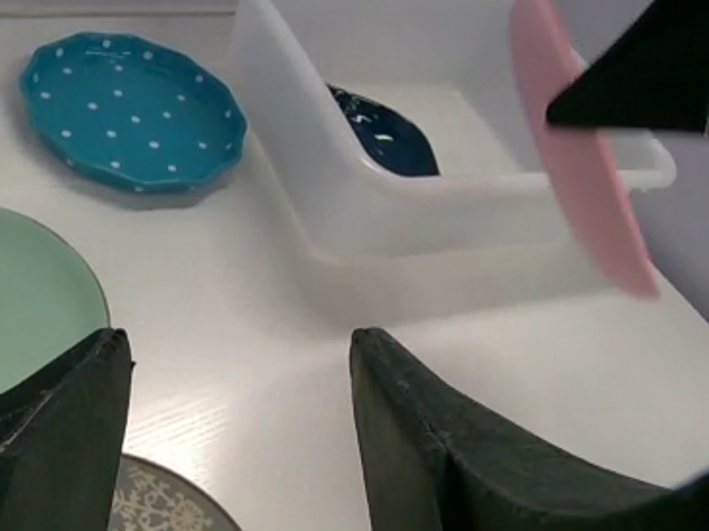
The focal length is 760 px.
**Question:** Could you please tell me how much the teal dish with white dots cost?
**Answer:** Sorry, the photo can't show its price.

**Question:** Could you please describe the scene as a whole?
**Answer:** Several dishes and plates in different colours are on or around a white surface, including a teal one with white dots, a pale green one and a patterned grey one. A white tub holds a dark, shiny item, and a pink, plate-like object is held up by a black gripper tip at the right. More dark gripper parts reach in from the bottom of the view.

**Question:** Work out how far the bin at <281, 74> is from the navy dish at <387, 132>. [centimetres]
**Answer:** ~15.5 cm

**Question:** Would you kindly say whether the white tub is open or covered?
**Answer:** It is open.

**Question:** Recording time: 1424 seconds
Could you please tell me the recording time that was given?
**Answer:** 1424 seconds

